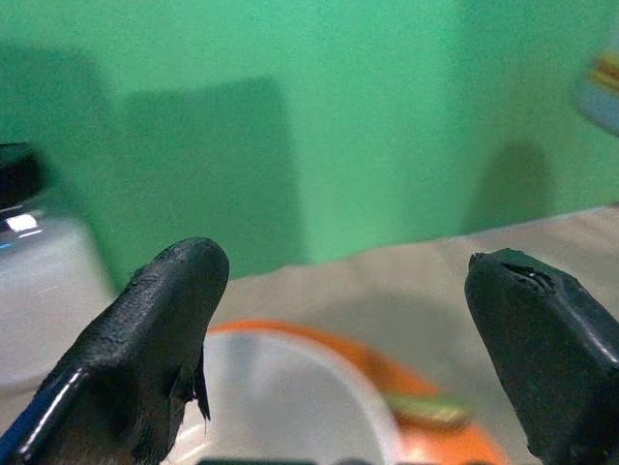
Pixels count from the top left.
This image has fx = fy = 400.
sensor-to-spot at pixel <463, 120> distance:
36.9 centimetres
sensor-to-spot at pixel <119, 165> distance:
33.8 centimetres
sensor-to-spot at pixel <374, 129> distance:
36.0 centimetres
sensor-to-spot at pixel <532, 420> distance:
7.4 centimetres
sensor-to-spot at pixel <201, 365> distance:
8.9 centimetres
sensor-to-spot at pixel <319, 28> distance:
31.0 centimetres
